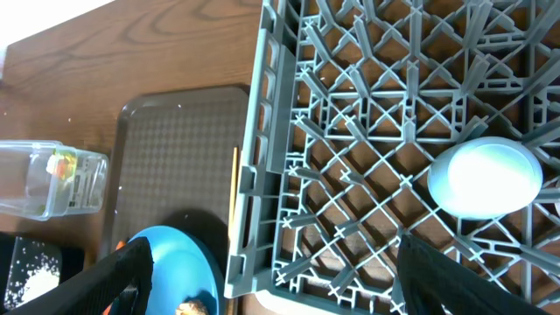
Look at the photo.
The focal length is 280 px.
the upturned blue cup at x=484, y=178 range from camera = 0.207 meters
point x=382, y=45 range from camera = 0.356 meters
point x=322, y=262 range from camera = 0.352 meters
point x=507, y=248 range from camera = 0.271 meters
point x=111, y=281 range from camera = 0.069 meters
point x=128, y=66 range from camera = 0.575 meters
